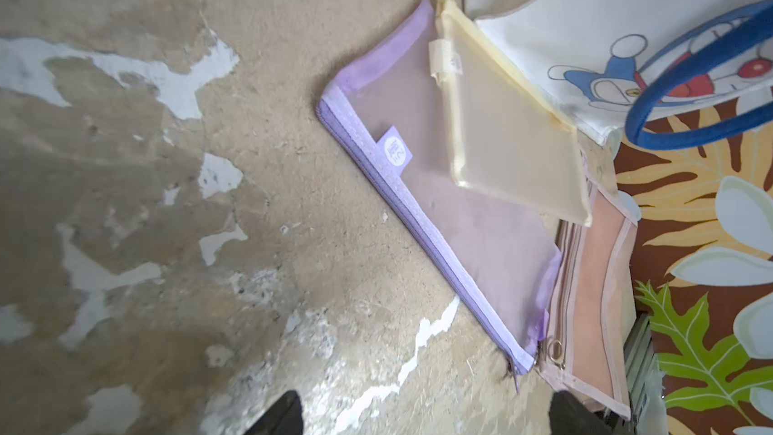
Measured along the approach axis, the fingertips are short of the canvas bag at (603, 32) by 19.7 centimeters.
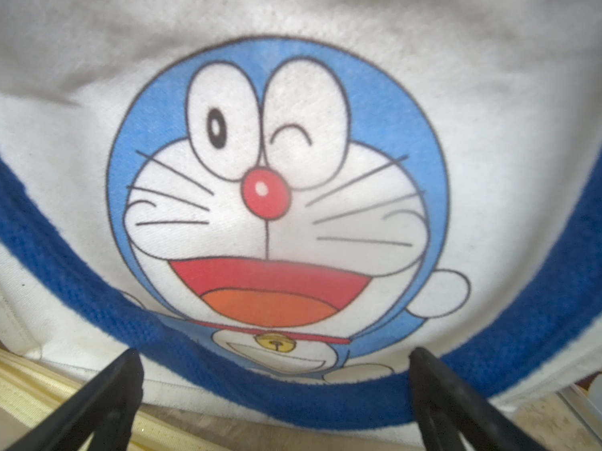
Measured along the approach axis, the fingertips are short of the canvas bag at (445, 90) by 0.8 centimeters.
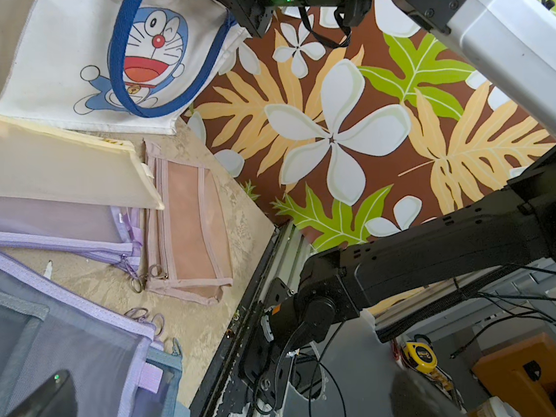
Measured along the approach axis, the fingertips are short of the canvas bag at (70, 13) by 31.6 centimeters.
